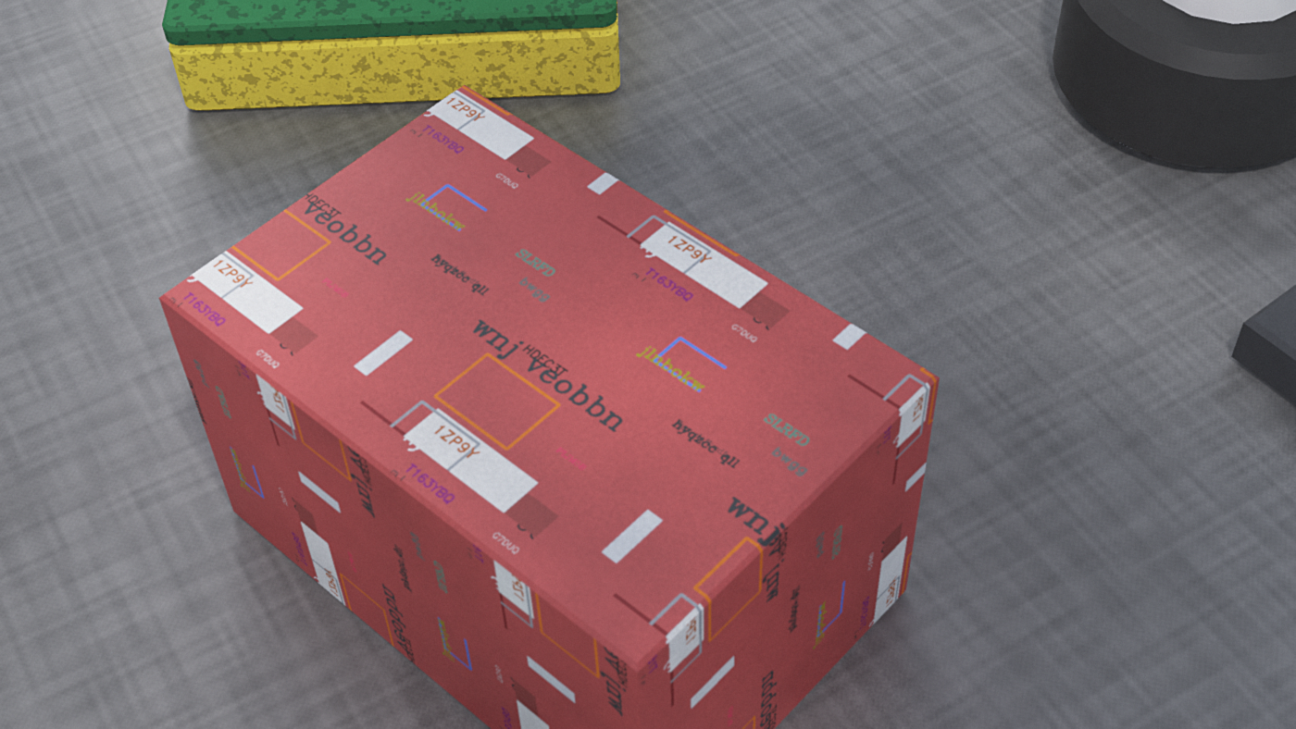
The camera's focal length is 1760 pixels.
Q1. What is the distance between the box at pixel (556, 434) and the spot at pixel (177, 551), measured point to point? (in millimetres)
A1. My estimate is 109 mm.

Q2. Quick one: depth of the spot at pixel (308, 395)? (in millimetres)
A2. 297 mm from the camera.

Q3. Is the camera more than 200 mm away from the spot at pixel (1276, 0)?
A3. yes

